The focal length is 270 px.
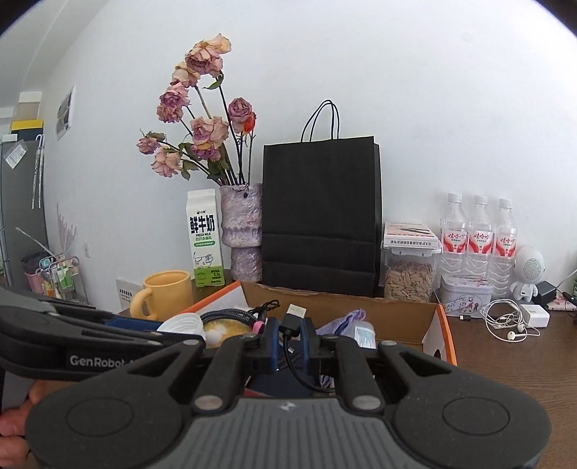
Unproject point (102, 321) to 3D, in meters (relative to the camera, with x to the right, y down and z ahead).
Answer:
(-0.149, 0.048, 0.172)

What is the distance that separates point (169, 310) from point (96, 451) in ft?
1.473

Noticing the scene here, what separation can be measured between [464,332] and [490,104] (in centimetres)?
49.9

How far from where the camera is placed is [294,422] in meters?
0.049

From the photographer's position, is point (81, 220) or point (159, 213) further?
point (81, 220)

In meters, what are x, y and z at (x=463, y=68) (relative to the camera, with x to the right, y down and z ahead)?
(0.402, -0.442, 0.396)

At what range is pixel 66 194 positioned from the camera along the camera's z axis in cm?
134.0

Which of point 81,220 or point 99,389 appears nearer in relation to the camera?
point 99,389

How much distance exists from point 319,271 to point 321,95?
425 millimetres

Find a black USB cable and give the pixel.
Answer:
(293,319)

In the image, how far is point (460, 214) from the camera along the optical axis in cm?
47.0

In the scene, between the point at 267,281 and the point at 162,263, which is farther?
the point at 162,263

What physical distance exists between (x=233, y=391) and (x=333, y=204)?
48.6 centimetres

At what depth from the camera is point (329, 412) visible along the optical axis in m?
0.052

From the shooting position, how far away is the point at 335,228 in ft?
1.716

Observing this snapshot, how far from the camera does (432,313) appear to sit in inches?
13.24

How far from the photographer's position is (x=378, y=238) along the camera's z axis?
0.503m

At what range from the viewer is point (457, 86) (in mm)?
421
